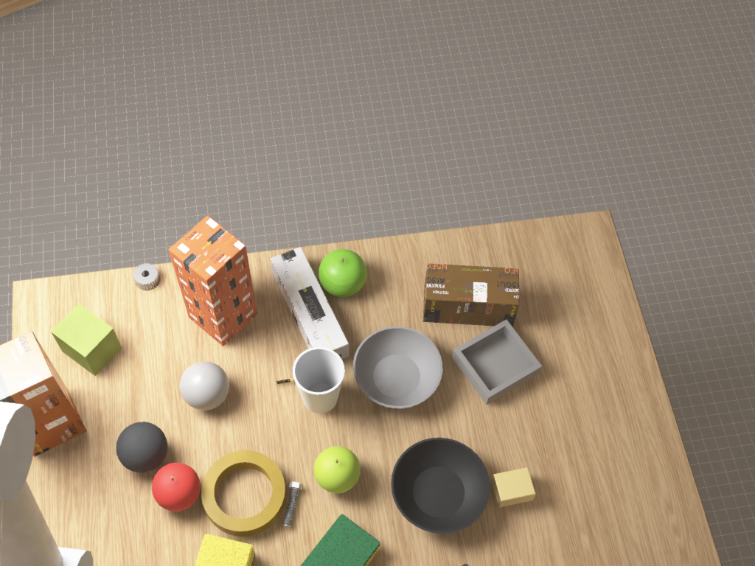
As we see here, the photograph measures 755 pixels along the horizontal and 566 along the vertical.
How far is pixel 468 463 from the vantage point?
4.518ft

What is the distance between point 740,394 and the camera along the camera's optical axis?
2110mm

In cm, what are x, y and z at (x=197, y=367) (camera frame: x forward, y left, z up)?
(138.8, 24.3, -11.4)

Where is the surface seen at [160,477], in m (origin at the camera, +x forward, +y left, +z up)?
(1.323, 0.278, -0.249)

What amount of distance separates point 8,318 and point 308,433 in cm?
101.3

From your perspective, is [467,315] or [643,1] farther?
[643,1]

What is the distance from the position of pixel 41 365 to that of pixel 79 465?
0.644ft

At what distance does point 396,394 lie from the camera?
56.66 inches

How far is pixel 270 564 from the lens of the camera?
1.324 meters

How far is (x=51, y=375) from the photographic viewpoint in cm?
124.4

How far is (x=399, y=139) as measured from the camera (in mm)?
2405

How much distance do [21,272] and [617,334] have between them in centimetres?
132.3

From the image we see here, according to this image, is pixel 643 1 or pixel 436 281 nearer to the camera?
pixel 436 281

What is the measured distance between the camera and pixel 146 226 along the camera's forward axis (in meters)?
2.273

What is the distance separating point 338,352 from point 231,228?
901mm

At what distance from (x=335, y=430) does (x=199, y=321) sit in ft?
0.824

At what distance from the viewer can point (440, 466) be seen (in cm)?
138.9

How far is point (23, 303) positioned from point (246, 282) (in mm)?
351

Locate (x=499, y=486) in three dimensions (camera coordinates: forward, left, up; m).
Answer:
(1.352, -0.160, -0.267)

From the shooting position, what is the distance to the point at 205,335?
1.481m
